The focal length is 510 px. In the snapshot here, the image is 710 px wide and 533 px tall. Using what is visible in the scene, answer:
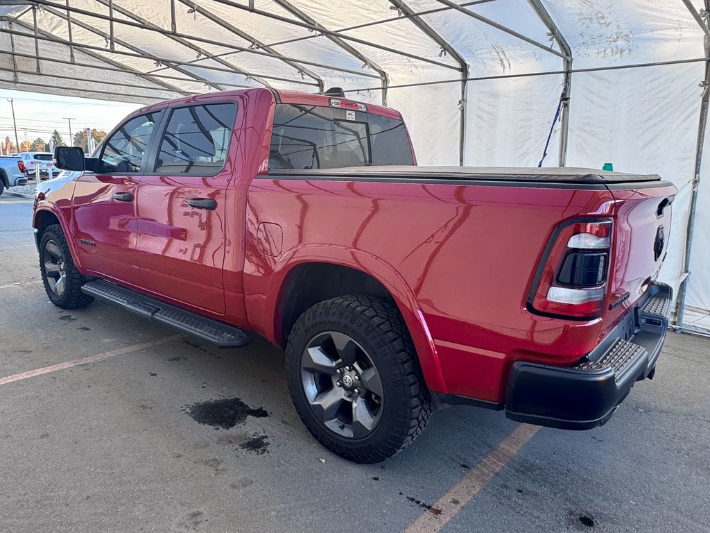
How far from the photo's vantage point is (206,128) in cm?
335

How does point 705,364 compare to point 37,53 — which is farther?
point 37,53

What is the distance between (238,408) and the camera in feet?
10.4

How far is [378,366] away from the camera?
2.39 metres

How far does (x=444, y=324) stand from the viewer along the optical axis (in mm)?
2162

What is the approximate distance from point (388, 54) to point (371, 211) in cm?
718

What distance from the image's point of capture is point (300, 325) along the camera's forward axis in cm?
272

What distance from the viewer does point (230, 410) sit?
314cm

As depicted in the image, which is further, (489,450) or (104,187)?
(104,187)

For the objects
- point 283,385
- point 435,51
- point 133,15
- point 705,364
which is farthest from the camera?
point 133,15

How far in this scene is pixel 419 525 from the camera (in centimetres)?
219

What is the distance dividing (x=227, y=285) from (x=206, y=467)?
1043mm

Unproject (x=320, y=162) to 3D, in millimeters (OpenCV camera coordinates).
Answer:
(-227, -684, 3375)

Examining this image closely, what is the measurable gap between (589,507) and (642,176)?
5.24 ft

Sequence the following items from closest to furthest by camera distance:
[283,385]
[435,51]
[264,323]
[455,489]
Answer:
[455,489]
[264,323]
[283,385]
[435,51]

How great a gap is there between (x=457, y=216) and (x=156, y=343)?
10.3 ft

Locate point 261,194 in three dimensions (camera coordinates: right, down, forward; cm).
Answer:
(-52, -40, 283)

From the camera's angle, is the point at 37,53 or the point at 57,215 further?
the point at 37,53

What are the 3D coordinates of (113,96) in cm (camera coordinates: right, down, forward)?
(-691, -485, 1462)

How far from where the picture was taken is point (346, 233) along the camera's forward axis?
95.9 inches

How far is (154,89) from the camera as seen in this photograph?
13.9m

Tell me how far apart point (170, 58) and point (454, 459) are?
11850mm

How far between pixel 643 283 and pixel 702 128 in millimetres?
3652
